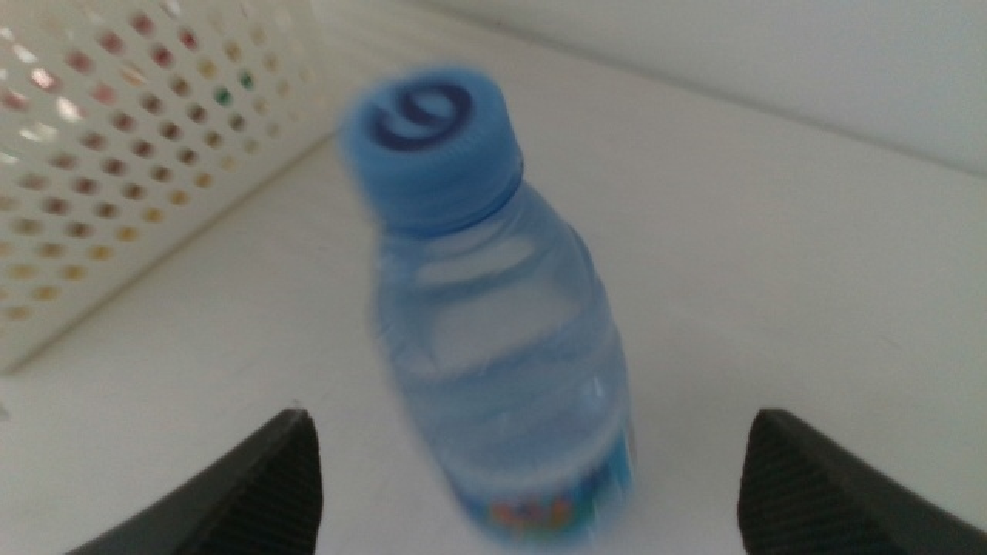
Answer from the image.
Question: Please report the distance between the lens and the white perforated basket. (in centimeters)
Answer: Its depth is about 32.4 centimeters.

